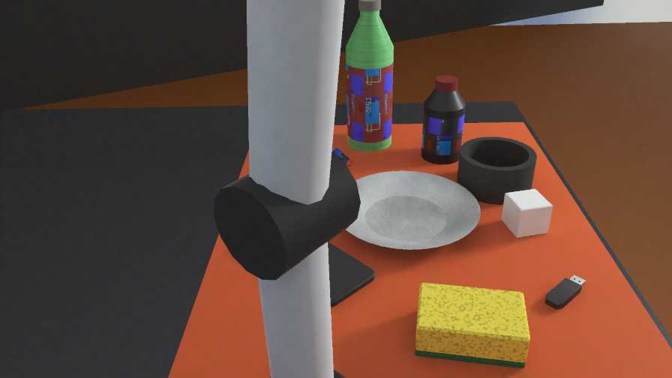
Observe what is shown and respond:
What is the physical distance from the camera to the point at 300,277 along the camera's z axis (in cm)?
31.9

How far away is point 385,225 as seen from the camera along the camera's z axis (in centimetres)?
64.7

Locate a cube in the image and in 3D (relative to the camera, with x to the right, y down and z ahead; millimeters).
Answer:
[526,213], at (209, 27, 609)

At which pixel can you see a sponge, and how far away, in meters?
(472, 325), 0.463 meters

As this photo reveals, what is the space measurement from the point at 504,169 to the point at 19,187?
2.107 feet

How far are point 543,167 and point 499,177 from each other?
132 millimetres

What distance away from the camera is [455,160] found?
0.78m

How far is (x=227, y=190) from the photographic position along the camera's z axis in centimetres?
29.5

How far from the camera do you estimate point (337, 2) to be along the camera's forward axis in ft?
0.78

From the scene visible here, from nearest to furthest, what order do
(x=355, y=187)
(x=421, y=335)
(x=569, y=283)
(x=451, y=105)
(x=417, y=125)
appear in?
(x=355, y=187) < (x=421, y=335) < (x=569, y=283) < (x=451, y=105) < (x=417, y=125)

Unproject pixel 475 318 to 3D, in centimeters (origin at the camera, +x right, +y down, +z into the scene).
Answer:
(11.8, 11.0, 47.0)

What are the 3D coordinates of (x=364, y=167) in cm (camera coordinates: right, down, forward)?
(4.0, -3.0, 77.8)

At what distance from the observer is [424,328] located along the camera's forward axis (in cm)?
46.3

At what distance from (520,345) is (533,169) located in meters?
0.29

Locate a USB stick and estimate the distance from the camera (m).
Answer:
(564,292), 0.532 m

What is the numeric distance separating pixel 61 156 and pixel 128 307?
395mm

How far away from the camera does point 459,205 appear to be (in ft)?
2.18

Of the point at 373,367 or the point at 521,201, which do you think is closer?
the point at 373,367

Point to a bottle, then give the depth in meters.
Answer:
(443,122), 0.746 meters

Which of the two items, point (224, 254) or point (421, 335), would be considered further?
point (224, 254)

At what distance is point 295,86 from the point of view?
9.87 inches
